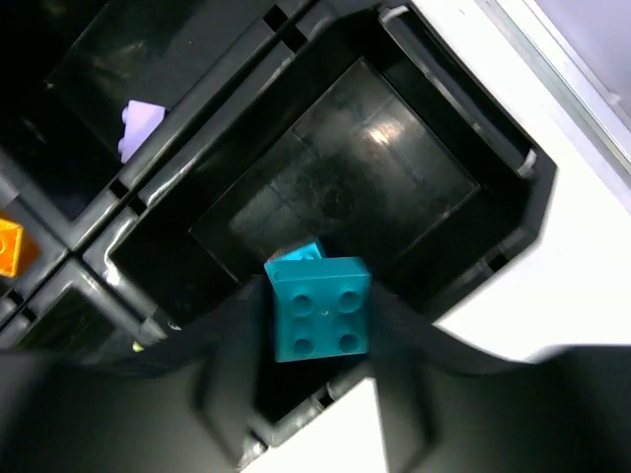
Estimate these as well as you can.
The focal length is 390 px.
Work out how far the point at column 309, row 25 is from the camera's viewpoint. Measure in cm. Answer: The image puts the point at column 309, row 25 at a depth of 13.8 centimetres.
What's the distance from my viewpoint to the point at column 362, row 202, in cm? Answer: The estimated depth of the point at column 362, row 202 from the camera is 22.2 centimetres.
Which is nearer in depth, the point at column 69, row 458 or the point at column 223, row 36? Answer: Of the point at column 223, row 36 and the point at column 69, row 458, the one nearer the lens is the point at column 69, row 458.
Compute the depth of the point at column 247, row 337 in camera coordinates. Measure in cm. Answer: The camera sees the point at column 247, row 337 at a depth of 11.8 centimetres.
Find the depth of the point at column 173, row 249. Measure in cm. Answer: The camera is separated from the point at column 173, row 249 by 21.1 centimetres.
